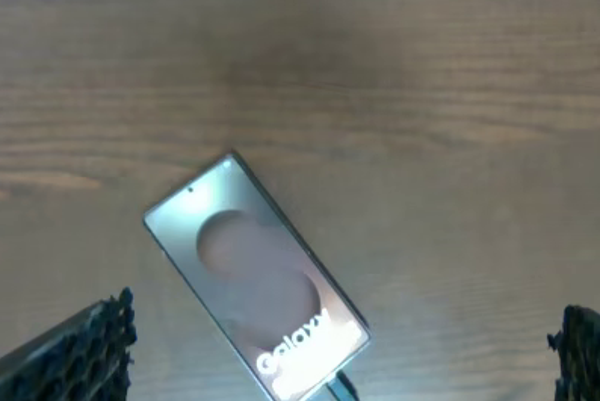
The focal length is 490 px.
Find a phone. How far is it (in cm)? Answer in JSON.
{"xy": [286, 317], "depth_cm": 33.3}
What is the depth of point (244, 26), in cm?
38.4
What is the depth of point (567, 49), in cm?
42.4
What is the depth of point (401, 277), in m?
0.358
